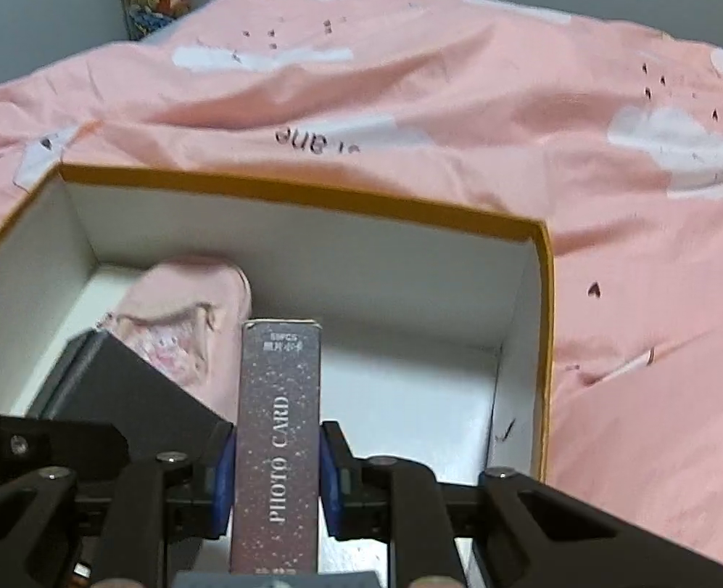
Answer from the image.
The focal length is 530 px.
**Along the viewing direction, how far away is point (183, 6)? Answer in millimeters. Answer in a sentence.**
The depth of point (183, 6) is 1767 millimeters.

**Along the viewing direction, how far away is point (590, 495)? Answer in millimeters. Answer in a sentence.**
The depth of point (590, 495) is 225 millimeters.

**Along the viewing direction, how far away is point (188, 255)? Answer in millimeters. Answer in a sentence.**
The depth of point (188, 255) is 336 millimeters.

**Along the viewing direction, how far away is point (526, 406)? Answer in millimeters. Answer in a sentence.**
The depth of point (526, 406) is 232 millimeters.

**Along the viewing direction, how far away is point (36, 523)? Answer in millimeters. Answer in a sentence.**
The depth of point (36, 523) is 63 millimeters.

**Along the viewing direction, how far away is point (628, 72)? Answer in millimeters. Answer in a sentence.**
The depth of point (628, 72) is 537 millimeters.

